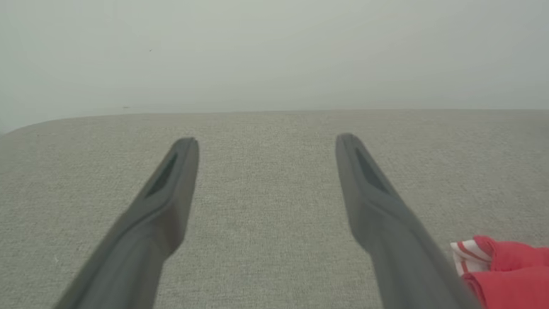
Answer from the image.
Operator: What's the distance to the spot at pixel (395, 88) from the camera position (centimeters)? Tell me briefly.
Robot: Maybe 65.1 cm.
Operator: Given the spot at pixel (244, 254) and the spot at pixel (116, 7), return the one closer to the camera. Answer in a sentence.
Robot: It looks like the spot at pixel (244, 254) is nearer.
Operator: Report the point-to-point distance between the spot at pixel (244, 254) and the spot at pixel (395, 88). In centimeters, please. Tell me briefly.
Robot: approx 49.6 cm
Operator: how about the spot at pixel (480, 74), is it farther than 100 cm from the camera
Write 1 for yes and 0 for no.
Robot: 0
Operator: In terms of depth, which comes first from the camera: the spot at pixel (543, 241) or the spot at pixel (280, 99)? Answer in a sentence.
Robot: It looks like the spot at pixel (543, 241) is nearer.
Operator: Let me know the depth of the spot at pixel (498, 84). In centimeters, please. Answer in a sentence.
Robot: The camera is 65.5 cm from the spot at pixel (498, 84).
Operator: What's the straight distance from the spot at pixel (498, 84) over to the spot at pixel (480, 74) (centimeters)? Tell me briefly.
Robot: ~4.8 cm
